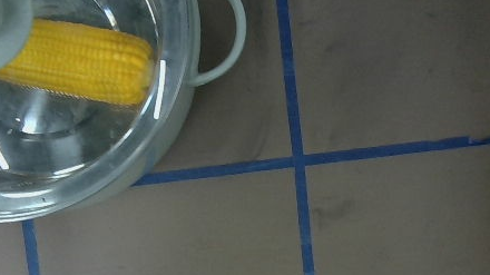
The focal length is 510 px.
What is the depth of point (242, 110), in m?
0.45
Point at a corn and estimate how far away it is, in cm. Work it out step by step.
Location: (67, 58)
Endpoints: (68, 95), (80, 25)
Span in pixels = sqrt((80 - 68)^2 + (95 - 25)^2) = 71 px
Physical span: about 5.0 cm
Depth = focal length * physical span / span in pixels = 510 * 5.0 / 71 = 35.9 cm
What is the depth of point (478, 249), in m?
0.46
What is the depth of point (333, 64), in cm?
44.4
